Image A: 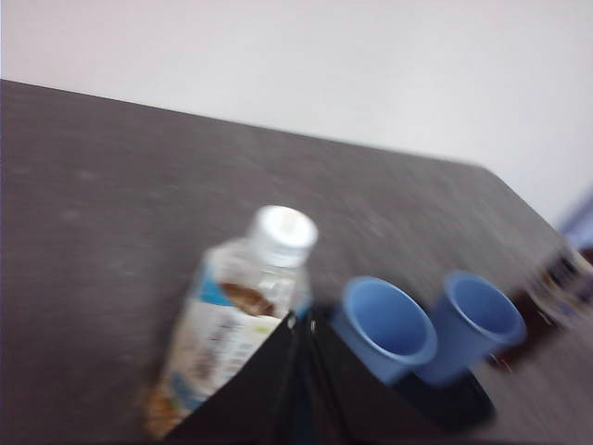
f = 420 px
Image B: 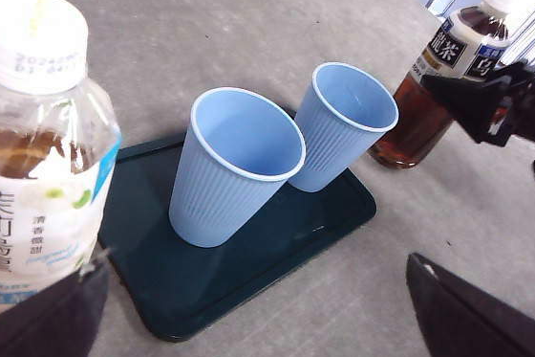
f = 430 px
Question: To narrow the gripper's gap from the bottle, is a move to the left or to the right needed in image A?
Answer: right

